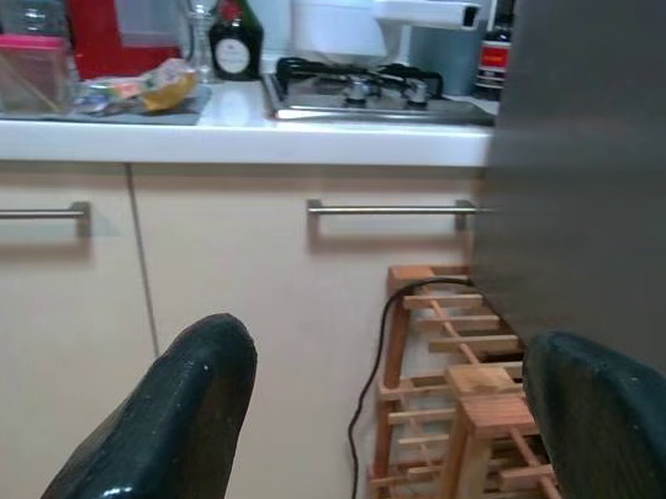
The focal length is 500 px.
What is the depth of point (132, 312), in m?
0.57
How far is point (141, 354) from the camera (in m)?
0.60
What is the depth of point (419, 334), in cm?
61.1
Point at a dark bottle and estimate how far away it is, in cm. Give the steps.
Pixel: (236, 33)
Edge pixels: (210, 40), (262, 40)
Apparent size = 262 - 210 = 52 px
Physical size ≈ 8.5 cm
Depth = focal length * physical size / apparent size = 500 * 8.5 / 52 = 81.7 cm
